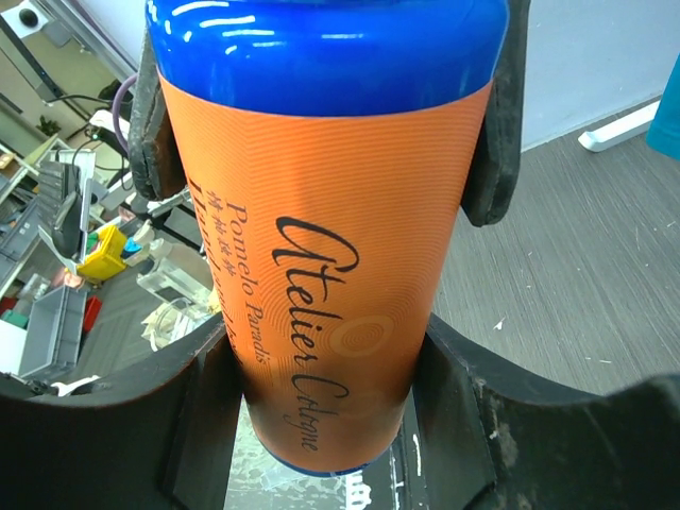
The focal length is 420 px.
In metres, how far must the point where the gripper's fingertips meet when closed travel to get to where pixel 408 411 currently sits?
0.461

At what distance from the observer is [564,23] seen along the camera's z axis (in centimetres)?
62.5

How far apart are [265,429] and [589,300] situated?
521 mm

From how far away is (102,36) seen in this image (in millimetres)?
678

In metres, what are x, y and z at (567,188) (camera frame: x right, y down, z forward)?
(0.358, -0.109, 0.634)

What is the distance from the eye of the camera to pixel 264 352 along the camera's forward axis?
0.096 metres

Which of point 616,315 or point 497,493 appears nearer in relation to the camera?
point 497,493

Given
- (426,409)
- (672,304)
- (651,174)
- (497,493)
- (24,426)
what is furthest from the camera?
(651,174)

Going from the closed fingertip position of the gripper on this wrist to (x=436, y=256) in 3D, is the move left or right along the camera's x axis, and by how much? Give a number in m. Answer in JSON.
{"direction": "right", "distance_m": 0.023}

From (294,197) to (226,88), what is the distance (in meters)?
0.018

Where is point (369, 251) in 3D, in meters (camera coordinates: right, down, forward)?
(0.006, -0.002, 0.074)

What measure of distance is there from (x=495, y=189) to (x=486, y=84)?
0.067ft

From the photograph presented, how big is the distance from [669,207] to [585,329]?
20.2 cm

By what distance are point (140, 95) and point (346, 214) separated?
0.048 metres

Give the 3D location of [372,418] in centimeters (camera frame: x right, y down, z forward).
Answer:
(1.0, 4.3, 11.3)

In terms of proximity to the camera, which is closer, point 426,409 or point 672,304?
point 426,409

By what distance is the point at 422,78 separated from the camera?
0.056m

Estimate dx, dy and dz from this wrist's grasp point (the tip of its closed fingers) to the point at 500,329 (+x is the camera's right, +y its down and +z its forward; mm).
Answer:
(225, 76, 408)

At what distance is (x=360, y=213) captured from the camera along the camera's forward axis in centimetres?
6.8

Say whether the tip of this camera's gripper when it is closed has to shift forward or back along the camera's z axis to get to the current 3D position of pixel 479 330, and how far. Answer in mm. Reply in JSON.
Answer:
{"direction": "forward", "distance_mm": 424}

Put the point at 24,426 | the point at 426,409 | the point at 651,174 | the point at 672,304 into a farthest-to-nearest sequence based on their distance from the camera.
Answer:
1. the point at 651,174
2. the point at 672,304
3. the point at 426,409
4. the point at 24,426

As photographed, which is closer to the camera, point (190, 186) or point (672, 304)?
point (190, 186)

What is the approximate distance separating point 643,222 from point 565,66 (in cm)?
30.0

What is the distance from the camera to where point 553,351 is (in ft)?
1.660

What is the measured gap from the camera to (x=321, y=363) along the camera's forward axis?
9.3 cm

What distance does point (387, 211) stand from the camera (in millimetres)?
69

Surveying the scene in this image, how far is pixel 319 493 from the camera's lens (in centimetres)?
55.6
